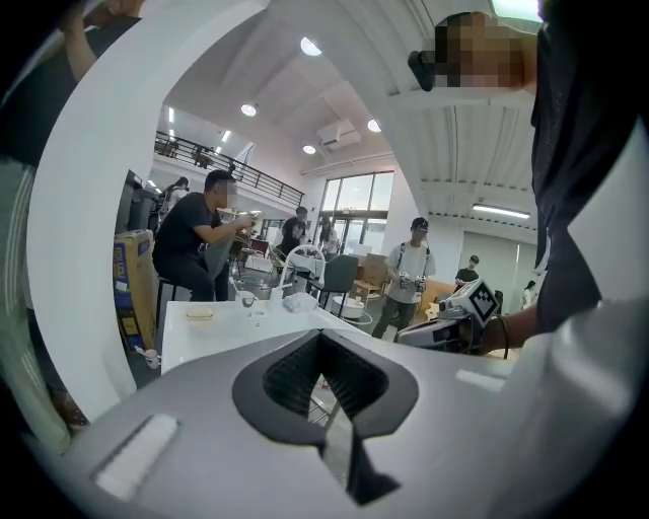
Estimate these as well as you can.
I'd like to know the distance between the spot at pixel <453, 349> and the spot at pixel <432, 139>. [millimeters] About 2459 millimeters apart.
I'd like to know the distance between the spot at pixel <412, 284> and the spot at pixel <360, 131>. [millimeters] About 5862 millimeters apart.
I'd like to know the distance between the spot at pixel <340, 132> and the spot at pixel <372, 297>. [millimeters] About 5506 millimeters apart.
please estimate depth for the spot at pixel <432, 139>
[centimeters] Looks like 145.7 centimeters.
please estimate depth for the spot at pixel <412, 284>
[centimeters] It's 134.3 centimeters away.
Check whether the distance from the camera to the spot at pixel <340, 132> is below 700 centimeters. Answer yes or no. yes
